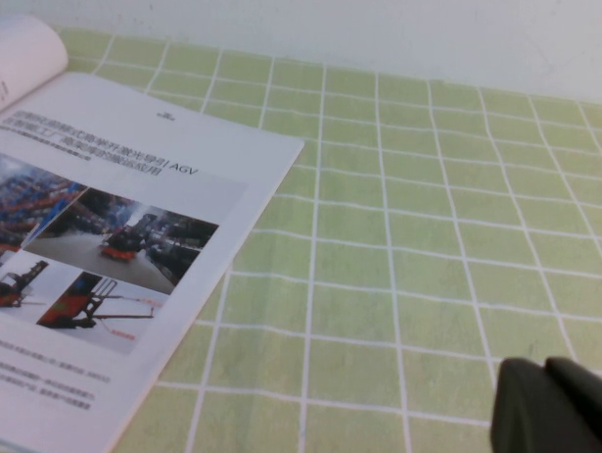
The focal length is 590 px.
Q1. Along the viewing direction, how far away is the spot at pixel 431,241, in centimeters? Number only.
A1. 38.6

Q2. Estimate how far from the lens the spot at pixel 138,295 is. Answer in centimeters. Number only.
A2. 31.7

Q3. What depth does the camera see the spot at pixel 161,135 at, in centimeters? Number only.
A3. 44.1

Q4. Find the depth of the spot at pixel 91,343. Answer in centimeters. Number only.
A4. 28.9

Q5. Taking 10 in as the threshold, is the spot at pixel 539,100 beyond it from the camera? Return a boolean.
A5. True

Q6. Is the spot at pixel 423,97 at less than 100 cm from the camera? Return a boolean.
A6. True

